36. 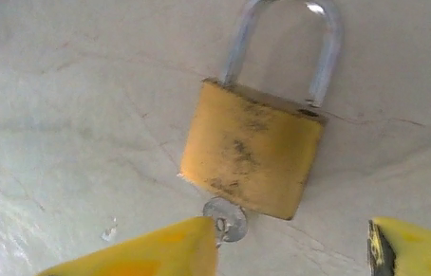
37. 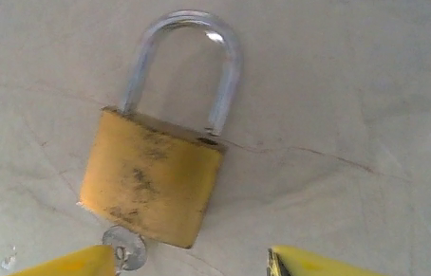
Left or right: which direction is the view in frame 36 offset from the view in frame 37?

left

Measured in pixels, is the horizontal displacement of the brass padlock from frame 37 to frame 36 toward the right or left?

right

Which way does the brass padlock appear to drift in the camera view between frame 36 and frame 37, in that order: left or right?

left

